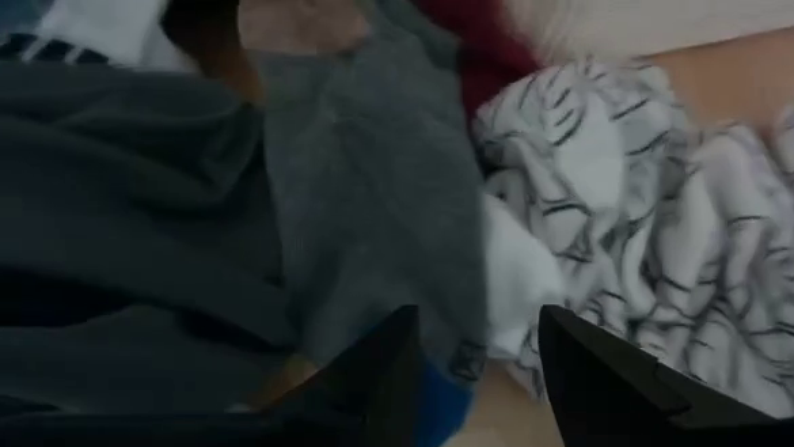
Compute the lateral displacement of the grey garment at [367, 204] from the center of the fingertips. Left: 3.6 cm
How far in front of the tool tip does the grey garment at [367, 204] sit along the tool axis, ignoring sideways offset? 5.0 cm
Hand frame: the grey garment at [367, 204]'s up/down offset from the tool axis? Up: 1.7 cm
